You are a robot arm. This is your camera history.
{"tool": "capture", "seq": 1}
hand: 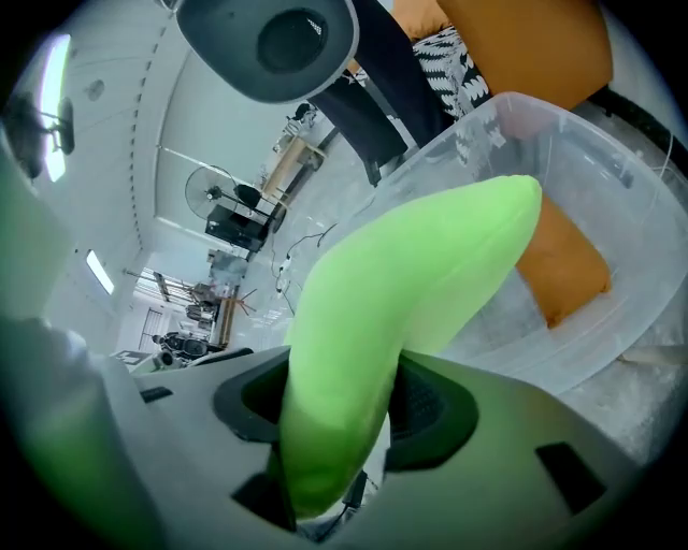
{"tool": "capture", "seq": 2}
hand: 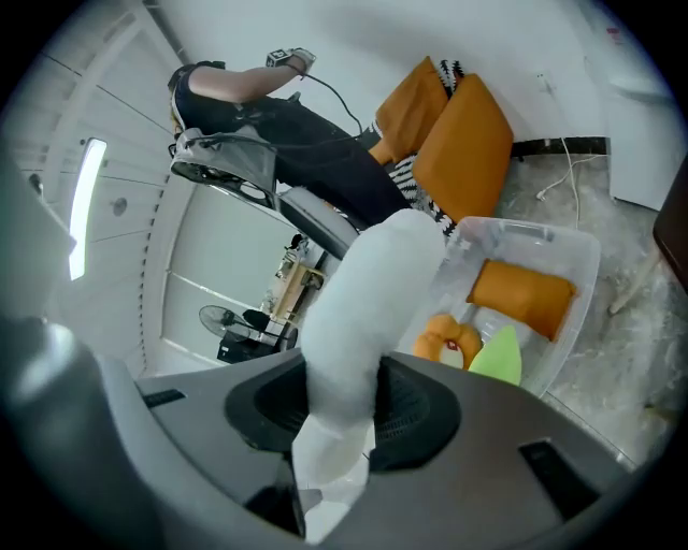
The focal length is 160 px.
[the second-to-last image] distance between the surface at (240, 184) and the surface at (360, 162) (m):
2.4
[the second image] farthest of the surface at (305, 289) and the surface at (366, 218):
surface at (305, 289)
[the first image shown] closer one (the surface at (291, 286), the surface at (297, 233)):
surface at (291, 286)
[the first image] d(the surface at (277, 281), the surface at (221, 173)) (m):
2.4
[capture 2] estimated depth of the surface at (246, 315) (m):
2.7
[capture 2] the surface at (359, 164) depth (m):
0.5
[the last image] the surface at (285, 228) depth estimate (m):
2.6
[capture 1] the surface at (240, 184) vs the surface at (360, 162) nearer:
surface at (360, 162)
